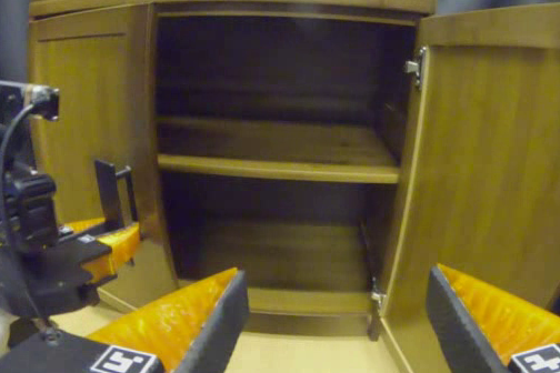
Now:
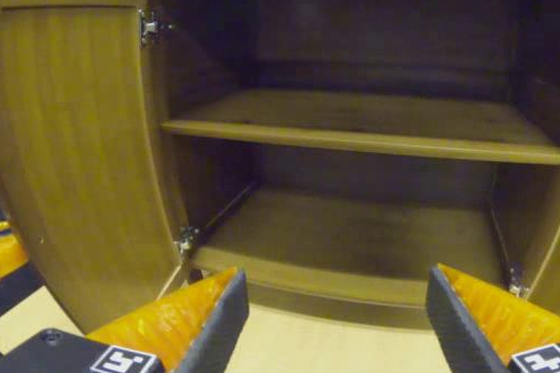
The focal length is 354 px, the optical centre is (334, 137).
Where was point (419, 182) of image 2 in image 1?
[291, 200]
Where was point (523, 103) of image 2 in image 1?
[379, 126]
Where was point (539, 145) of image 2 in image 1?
[380, 167]
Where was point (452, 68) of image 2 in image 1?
[316, 94]
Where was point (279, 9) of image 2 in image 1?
[160, 38]
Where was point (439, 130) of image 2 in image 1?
[287, 154]
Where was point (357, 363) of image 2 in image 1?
[243, 369]
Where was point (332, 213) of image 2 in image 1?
[211, 232]
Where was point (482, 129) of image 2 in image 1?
[329, 152]
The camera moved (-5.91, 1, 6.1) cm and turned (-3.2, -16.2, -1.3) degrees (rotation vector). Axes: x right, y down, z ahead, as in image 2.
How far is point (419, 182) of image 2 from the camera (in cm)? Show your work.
In image 1: (291, 200)
Lens distortion: too large to triangulate
Estimated depth ≈ 76.5 cm
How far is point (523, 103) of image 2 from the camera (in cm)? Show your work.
In image 1: (379, 126)
Lens distortion: too large to triangulate
Estimated depth ≈ 53.9 cm
